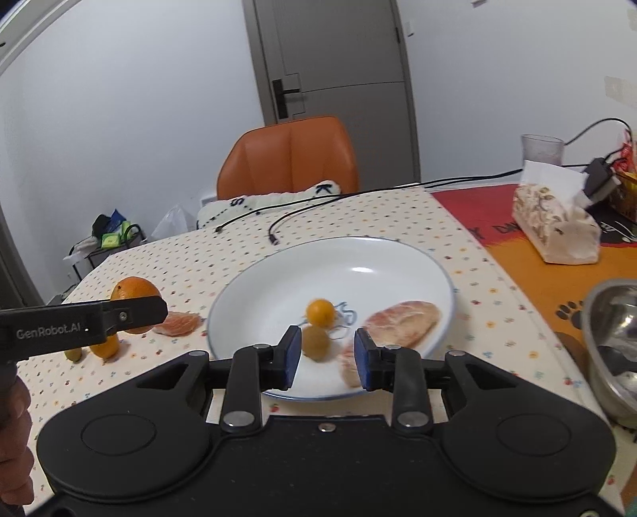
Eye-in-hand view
Operator: Suppose the camera faces due south. Is the peeled citrus segment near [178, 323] on the west or east side of the small yellow fruit near [319, 313]?
Robot: east
Operator: If someone pokes the right side of the small yellow fruit near [319, 313] from the camera's perspective, does it slide closer or farther with respect to the peeled citrus segment?
Robot: closer
